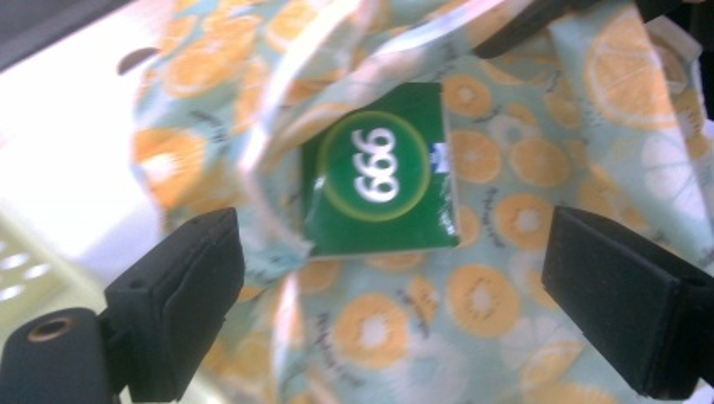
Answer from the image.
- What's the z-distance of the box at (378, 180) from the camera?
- Roughly 17.3 centimetres.
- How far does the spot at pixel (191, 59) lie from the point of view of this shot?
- Approximately 15.9 centimetres.
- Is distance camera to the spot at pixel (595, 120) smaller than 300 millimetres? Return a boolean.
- True
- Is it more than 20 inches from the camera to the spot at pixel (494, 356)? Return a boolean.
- False
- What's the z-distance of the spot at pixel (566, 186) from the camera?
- About 28.0 centimetres.
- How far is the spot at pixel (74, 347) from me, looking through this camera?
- Maybe 5.0 centimetres.
